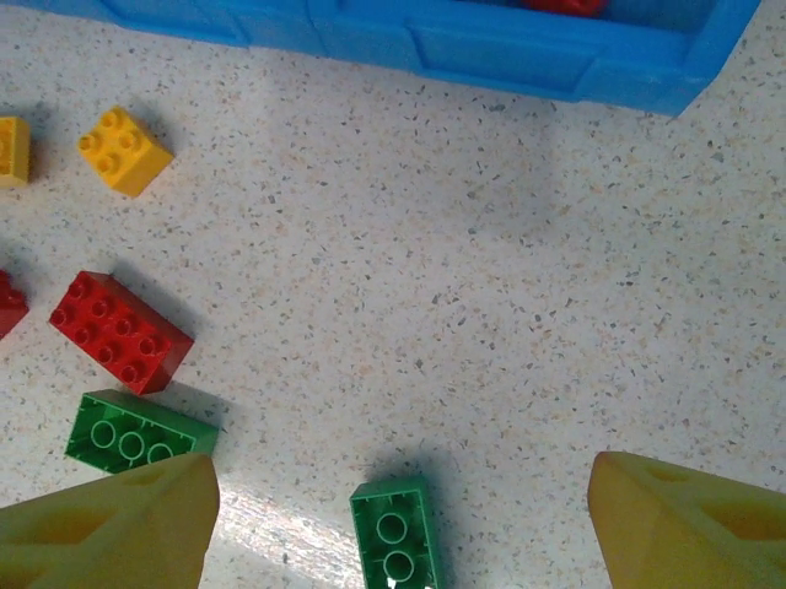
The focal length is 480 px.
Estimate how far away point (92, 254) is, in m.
0.26
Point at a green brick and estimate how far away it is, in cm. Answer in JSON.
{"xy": [124, 432], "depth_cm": 23.1}
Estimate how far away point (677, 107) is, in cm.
18.9
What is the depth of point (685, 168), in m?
0.22
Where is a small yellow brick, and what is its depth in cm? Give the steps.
Position in the image: (120, 150)
Edges: (100, 176), (145, 129)
Apparent size = sqrt((145 - 100)^2 + (176 - 129)^2) = 65 px
True size ≈ 3.2 cm
Depth = focal length * true size / apparent size = 480 * 3.2 / 65 = 23.6 cm
